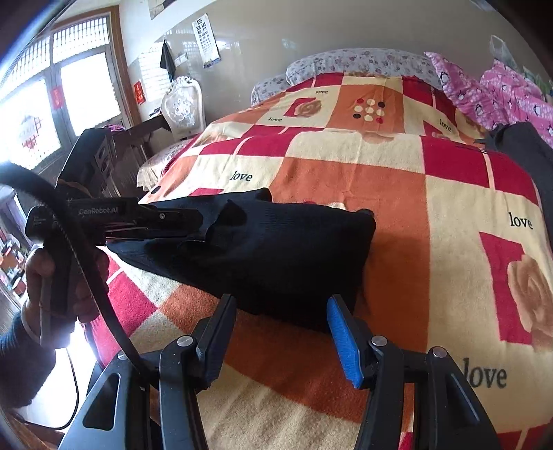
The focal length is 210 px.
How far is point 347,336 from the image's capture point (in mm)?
81

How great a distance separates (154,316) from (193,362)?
161 millimetres

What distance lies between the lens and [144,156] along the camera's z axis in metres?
2.075

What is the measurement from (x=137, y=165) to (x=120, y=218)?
2.669 m

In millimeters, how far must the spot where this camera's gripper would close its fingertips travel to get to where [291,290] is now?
32

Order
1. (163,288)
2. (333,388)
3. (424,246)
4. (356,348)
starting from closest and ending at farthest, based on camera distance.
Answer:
(356,348) < (333,388) < (424,246) < (163,288)

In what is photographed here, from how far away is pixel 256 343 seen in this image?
0.153 m

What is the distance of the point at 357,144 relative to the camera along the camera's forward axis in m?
0.325

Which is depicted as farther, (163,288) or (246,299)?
(163,288)

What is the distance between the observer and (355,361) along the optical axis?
0.227ft

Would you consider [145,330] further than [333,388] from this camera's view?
Yes

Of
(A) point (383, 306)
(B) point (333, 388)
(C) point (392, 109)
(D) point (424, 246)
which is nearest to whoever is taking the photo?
(B) point (333, 388)

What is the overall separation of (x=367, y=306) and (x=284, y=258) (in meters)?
0.080

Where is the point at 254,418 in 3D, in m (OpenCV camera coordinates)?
(-0.016, 0.114, 0.107)

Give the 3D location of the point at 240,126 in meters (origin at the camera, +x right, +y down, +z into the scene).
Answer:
(-0.139, -0.435, 0.681)

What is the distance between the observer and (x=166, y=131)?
5.901 feet

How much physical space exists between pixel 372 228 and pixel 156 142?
2.626 m

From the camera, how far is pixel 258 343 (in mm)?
154

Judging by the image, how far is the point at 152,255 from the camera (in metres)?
0.223

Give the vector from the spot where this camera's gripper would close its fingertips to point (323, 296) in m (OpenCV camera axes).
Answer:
(0.032, 0.001, 0.024)

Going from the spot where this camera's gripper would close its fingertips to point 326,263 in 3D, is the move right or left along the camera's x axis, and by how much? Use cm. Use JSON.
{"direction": "right", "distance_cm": 3.7}

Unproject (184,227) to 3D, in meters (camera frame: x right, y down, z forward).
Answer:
(-0.088, -0.017, 0.185)

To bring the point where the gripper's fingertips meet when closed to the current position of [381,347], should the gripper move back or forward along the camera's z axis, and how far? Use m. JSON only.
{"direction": "back", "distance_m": 0.059}

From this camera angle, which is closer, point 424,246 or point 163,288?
point 424,246

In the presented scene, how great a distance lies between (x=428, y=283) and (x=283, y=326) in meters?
0.139

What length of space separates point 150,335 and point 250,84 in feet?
5.329

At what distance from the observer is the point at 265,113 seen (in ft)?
2.372
